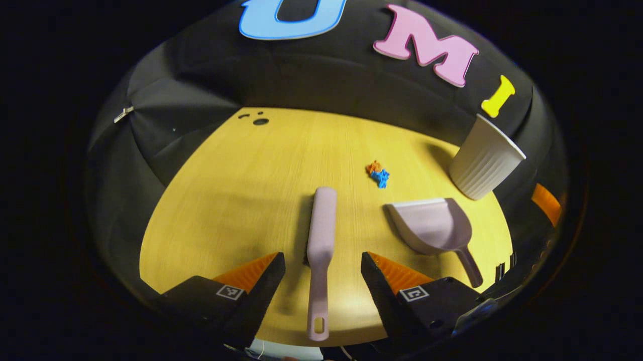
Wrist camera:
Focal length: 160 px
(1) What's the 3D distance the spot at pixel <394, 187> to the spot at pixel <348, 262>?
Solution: 22.5 cm.
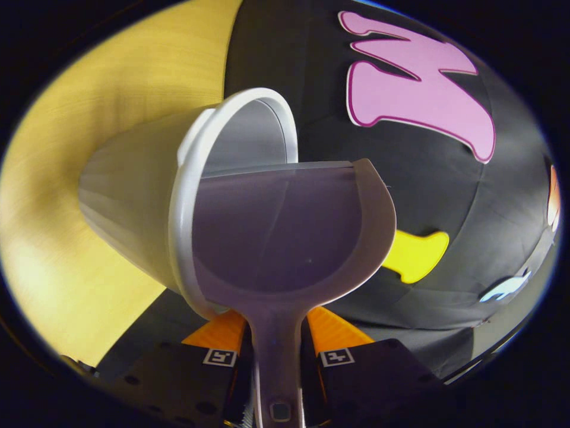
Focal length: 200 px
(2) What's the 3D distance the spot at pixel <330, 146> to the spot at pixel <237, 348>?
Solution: 41.9 cm.
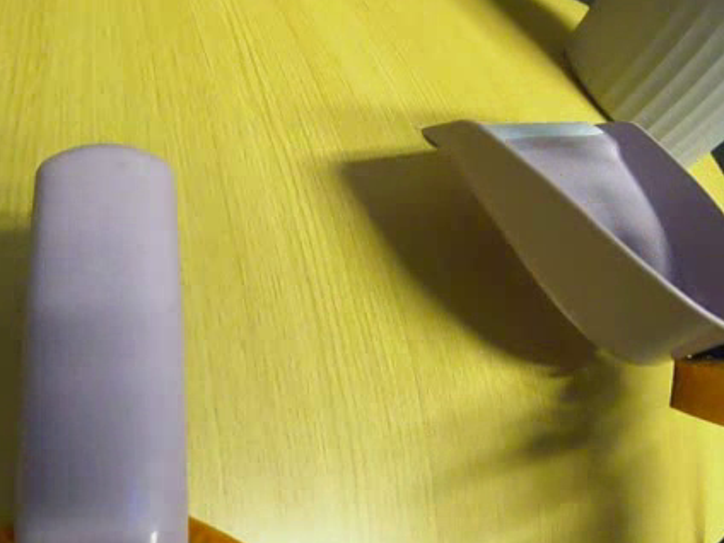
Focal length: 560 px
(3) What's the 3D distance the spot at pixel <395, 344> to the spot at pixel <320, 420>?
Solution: 4.8 cm.
